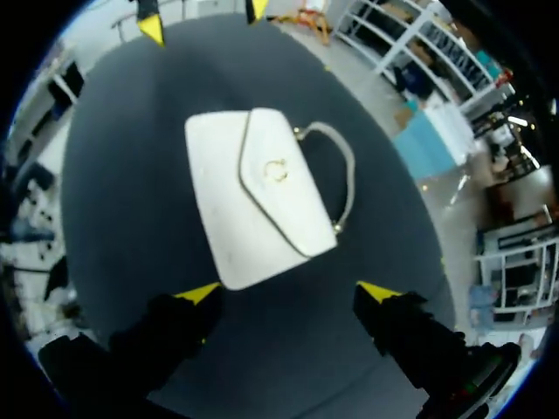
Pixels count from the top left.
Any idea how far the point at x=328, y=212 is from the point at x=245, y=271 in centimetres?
Roughly 15.2 centimetres.
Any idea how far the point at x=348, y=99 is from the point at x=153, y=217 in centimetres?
Roughly 44.7 centimetres.
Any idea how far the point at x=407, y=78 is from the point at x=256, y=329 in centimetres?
Roughly 303.7 centimetres.
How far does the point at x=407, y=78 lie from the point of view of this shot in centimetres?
Roughly 162.5 centimetres.
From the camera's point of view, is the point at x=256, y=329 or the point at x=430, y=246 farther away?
The point at x=430, y=246.
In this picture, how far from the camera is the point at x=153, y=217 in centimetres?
Roughly 19.6 centimetres.
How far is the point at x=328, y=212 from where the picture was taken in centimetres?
Roughly 26.5 centimetres.
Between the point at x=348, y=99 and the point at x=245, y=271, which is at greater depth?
The point at x=348, y=99.
